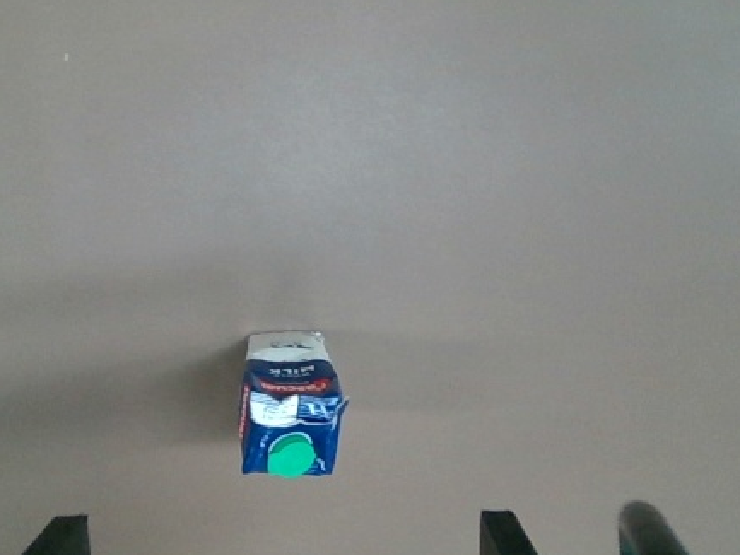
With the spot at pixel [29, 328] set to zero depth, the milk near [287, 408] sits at -0.14 meters.
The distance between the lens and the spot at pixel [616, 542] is 0.76 meters.
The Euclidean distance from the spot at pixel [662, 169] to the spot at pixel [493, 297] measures 0.22 meters.
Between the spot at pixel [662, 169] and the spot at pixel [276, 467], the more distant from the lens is the spot at pixel [662, 169].
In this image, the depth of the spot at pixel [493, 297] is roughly 0.69 meters.
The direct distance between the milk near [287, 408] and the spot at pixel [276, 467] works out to 0.04 meters.
